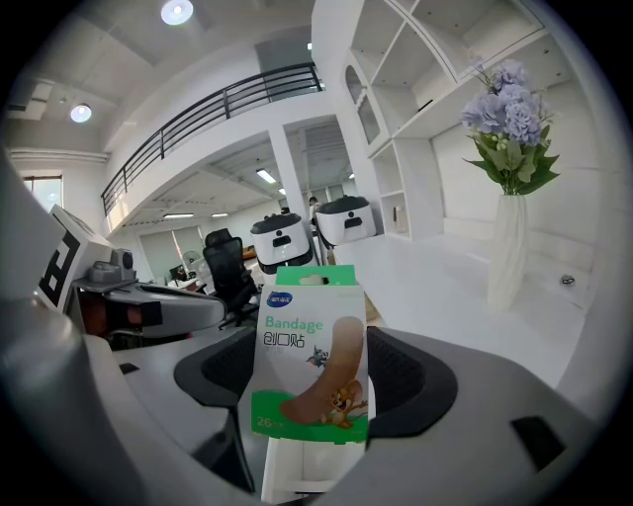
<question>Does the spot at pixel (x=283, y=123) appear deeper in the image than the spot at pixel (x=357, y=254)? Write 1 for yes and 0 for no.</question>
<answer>1</answer>
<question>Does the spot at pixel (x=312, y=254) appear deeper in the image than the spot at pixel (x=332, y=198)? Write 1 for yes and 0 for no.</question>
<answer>0</answer>
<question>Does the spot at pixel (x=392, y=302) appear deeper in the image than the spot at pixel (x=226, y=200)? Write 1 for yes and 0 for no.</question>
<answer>0</answer>
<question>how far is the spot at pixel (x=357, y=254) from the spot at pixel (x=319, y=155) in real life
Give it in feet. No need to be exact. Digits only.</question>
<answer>13</answer>
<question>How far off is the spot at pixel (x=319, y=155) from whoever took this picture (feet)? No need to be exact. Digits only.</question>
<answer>11</answer>
